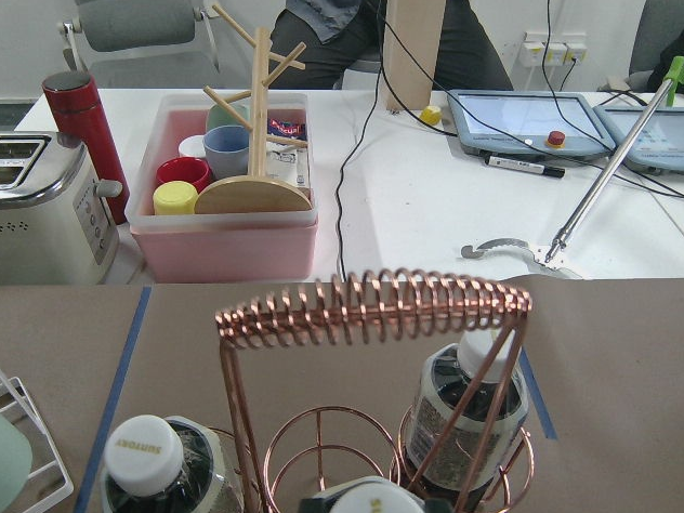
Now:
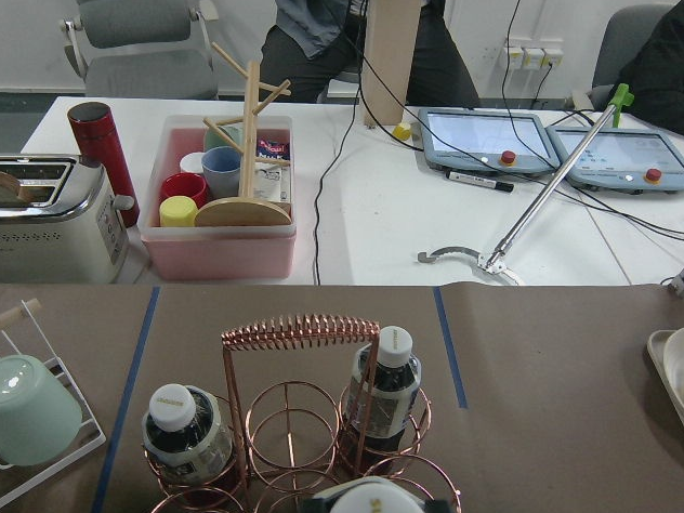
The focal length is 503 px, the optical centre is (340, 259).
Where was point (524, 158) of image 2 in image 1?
[574, 139]
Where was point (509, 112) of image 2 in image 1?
[550, 92]
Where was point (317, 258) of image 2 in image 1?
[342, 255]
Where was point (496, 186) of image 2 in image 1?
[544, 172]
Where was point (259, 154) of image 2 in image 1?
[270, 133]
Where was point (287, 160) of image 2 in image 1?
[304, 141]
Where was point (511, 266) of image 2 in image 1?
[574, 260]
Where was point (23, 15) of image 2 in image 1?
[21, 21]
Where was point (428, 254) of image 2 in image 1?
[474, 248]
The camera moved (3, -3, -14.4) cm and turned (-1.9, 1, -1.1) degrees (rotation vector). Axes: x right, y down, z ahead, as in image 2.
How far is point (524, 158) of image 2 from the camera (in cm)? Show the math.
Match in image 1: (574, 139)
Lens distortion: small
Without the rotation = (574, 139) rotated by (1.9, -1, 1.1) degrees = (568, 127)
Shift in x = 568 - 524 = 44 px
Pixels from centre = 568 - 340 = 228 px
Depth = (focal length * move right - pixels from centre * move ahead) / shift = (503 * 3 - 228 * (-14.4)) / 44 = (1509 - (-3283.2)) / 44 = 4792.2 / 44 = 108.9 cm
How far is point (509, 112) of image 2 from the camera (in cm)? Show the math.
Match in image 1: (550, 92)
Lens distortion: small
Without the rotation = (550, 92) rotated by (1.9, -1, 1.1) degrees = (545, 79)
Shift in x = 545 - 509 = 36 px
Pixels from centre = 545 - 340 = 205 px
Depth = (focal length * move right - pixels from centre * move ahead) / shift = (503 * 3 - 205 * (-14.4)) / 36 = (1509 - (-2952)) / 36 = 4461 / 36 = 123.9 cm
